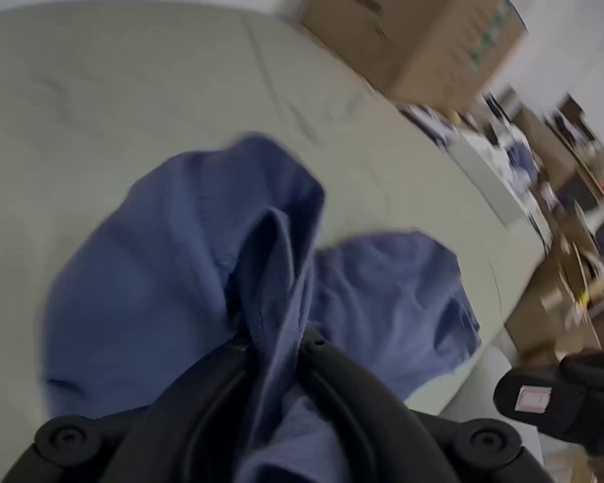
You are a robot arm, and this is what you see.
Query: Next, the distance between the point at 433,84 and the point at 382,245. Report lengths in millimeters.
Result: 714
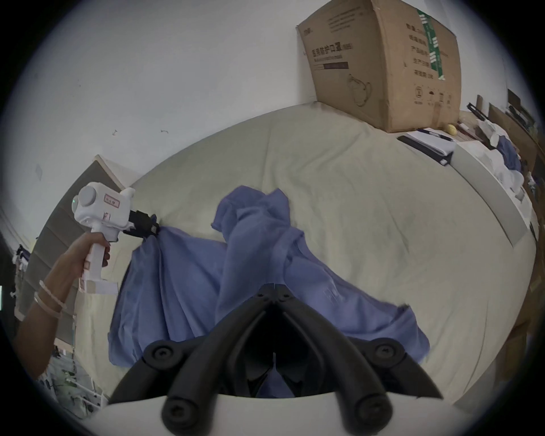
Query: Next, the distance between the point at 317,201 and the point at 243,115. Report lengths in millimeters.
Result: 797
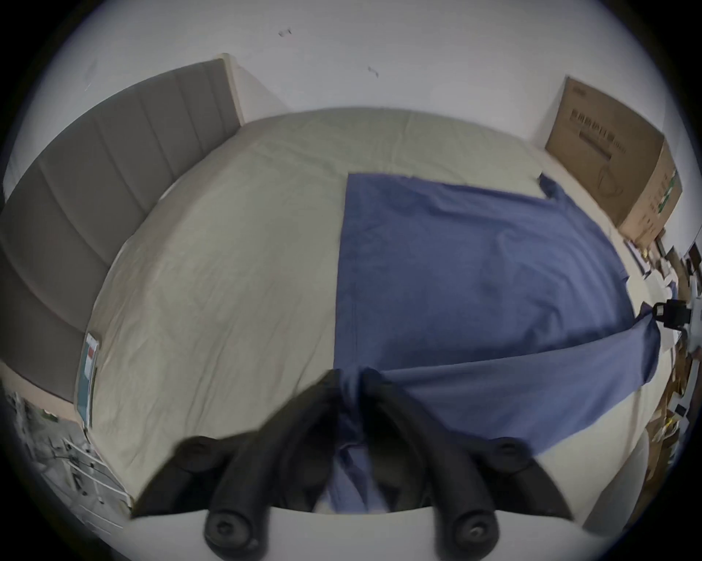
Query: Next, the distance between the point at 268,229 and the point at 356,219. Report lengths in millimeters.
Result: 113
